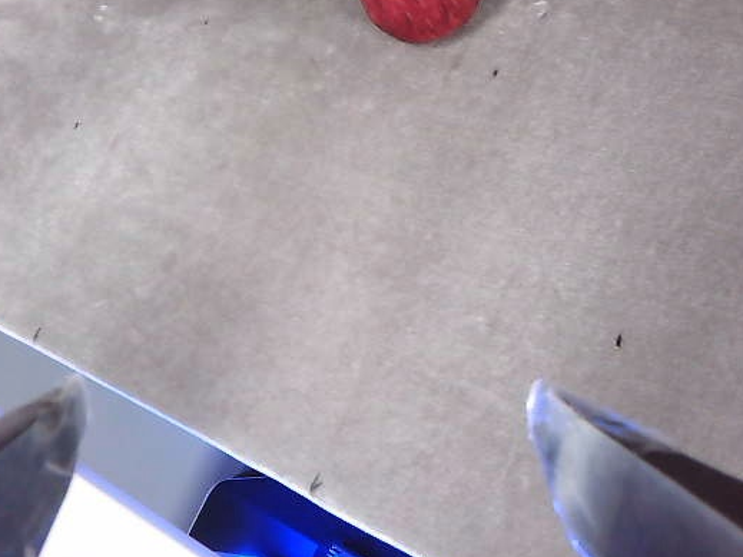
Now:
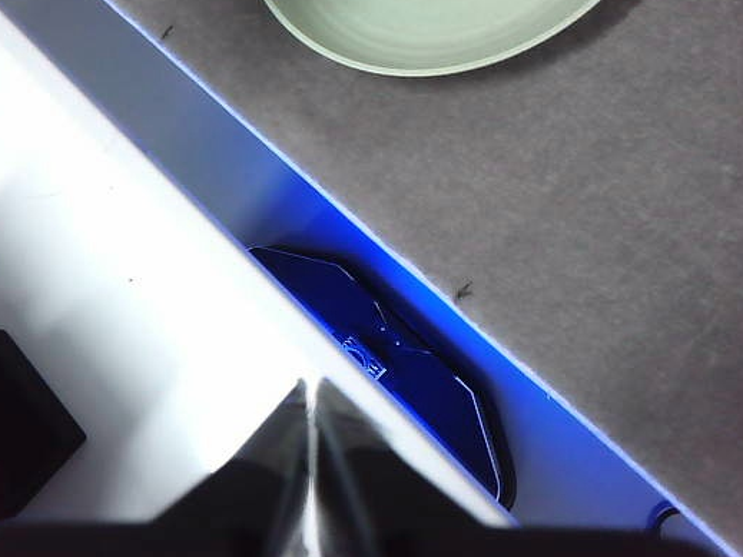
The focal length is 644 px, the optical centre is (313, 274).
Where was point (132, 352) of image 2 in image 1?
out of view
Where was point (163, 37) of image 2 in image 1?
[35, 339]
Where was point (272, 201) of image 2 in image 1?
hidden
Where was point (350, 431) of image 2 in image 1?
on the gripper
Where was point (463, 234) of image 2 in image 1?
[302, 432]
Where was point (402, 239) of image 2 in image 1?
[256, 451]
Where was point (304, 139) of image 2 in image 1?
[160, 389]
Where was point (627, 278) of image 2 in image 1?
[437, 431]
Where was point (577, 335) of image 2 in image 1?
[415, 494]
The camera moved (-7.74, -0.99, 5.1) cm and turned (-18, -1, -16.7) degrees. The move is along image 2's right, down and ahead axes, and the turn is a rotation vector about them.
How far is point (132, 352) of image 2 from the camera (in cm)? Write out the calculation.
Match in image 1: out of view, so can't triangulate
Depth by eye ≈ 34.6 cm
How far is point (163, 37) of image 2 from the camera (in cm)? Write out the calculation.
Match in image 1: (35, 339)
Lens distortion: small
Without the rotation = (35, 339) rotated by (18, 1, 16.7) degrees = (61, 53)
Shift in x = 61 - 163 = -102 px
Pixels from centre = 61 - 313 = -252 px
Depth = (focal length * move right - pixels from centre * move ahead) / shift = (644 * (-7.74) - (-252) * 5.1) / (-102) = (-4984.56 - (-1285.2)) / (-102) = -3699.36 / (-102) = 36.3 cm
